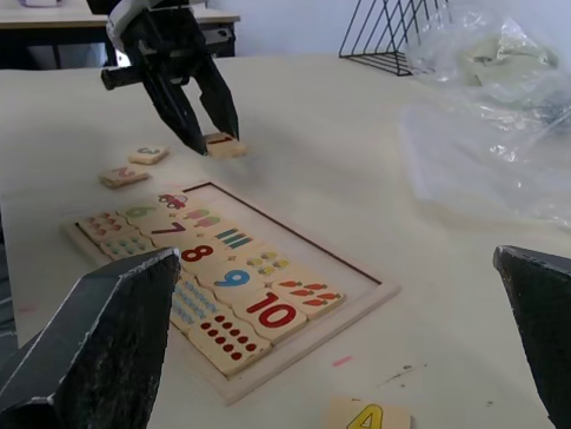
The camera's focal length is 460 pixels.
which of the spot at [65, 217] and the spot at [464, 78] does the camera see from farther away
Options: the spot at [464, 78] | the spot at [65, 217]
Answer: the spot at [464, 78]
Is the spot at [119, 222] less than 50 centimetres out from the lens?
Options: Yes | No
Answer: Yes
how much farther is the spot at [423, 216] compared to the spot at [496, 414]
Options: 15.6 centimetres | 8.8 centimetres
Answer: 15.6 centimetres
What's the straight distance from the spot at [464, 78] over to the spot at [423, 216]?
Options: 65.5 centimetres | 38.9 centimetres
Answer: 38.9 centimetres
